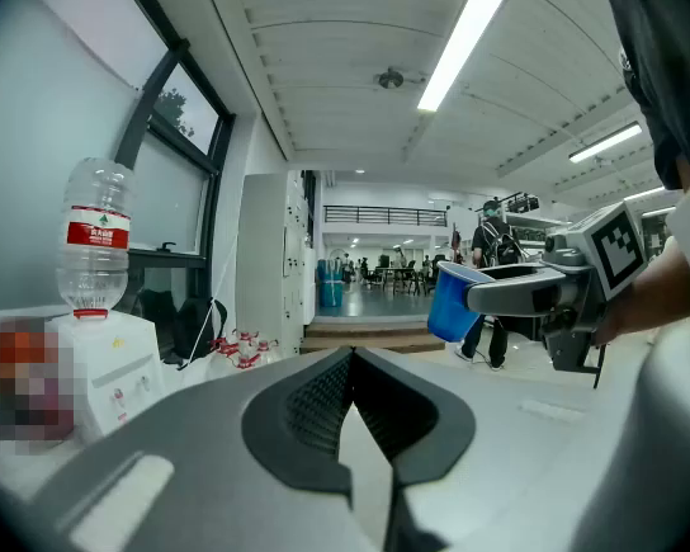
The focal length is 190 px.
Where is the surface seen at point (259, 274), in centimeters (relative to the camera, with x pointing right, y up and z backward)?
(-66.8, 0.3, -142.7)

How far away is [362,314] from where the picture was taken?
2901mm

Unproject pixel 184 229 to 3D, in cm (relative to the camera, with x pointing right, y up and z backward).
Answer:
(-119.9, 32.5, -116.2)

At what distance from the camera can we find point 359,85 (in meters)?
1.335

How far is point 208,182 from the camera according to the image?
1302 millimetres

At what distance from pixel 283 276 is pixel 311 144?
2058 mm

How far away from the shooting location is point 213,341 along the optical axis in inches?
43.19

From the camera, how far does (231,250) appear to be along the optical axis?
139.1 centimetres

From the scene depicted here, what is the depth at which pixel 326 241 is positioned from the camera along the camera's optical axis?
165.31 inches

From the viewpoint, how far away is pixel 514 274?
19.0cm

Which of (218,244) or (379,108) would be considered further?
(379,108)

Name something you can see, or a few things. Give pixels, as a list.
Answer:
- water bottle [94,189]
- red label [97,235]

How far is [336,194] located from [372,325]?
2745mm

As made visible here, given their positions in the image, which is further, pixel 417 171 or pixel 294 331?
pixel 417 171

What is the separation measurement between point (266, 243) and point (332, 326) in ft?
4.704

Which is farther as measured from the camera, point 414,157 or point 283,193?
point 414,157

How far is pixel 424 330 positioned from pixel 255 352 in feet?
6.301

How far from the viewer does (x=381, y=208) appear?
12.375 ft
